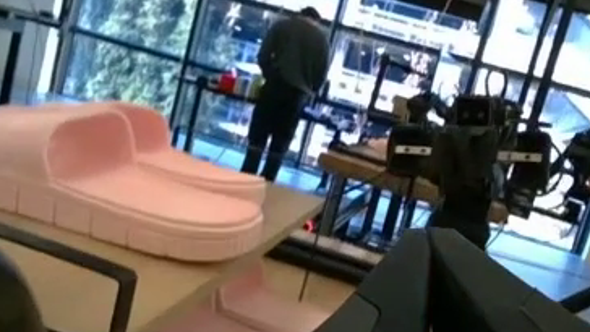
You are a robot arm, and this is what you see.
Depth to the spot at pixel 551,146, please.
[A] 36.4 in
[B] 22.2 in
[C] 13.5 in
[B] 22.2 in
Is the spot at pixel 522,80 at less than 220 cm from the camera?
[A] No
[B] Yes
[A] No
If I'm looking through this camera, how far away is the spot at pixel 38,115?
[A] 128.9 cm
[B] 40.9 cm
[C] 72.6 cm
[B] 40.9 cm
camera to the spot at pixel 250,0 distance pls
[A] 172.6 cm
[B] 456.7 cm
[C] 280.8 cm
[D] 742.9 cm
[B] 456.7 cm
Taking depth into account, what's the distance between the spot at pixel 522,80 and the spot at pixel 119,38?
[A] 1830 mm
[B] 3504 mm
[B] 3504 mm
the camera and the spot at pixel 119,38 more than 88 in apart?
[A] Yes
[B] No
[A] Yes
